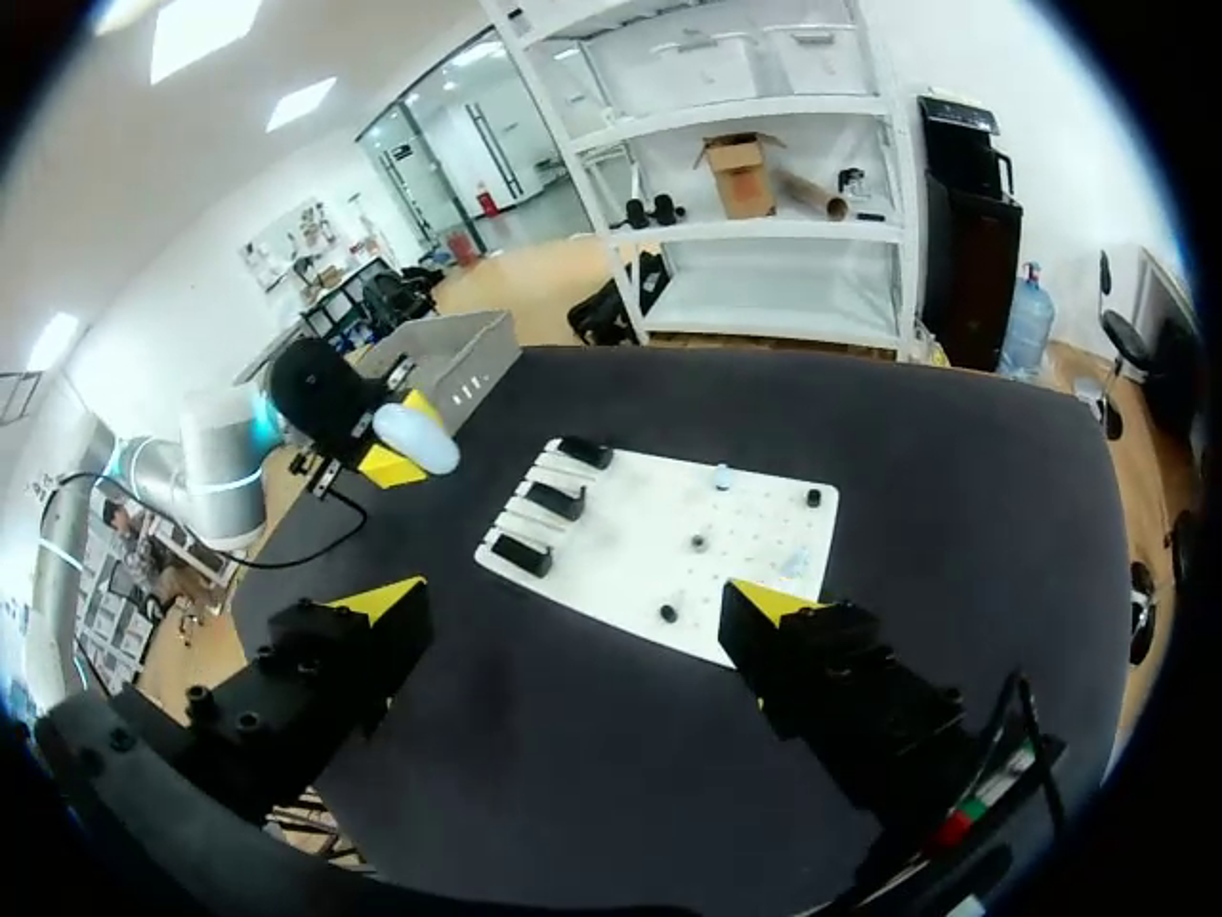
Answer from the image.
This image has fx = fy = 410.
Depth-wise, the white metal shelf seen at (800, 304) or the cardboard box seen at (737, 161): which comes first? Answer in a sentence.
In this photo, of the white metal shelf seen at (800, 304) and the cardboard box seen at (737, 161), the one closer to the camera is the cardboard box.
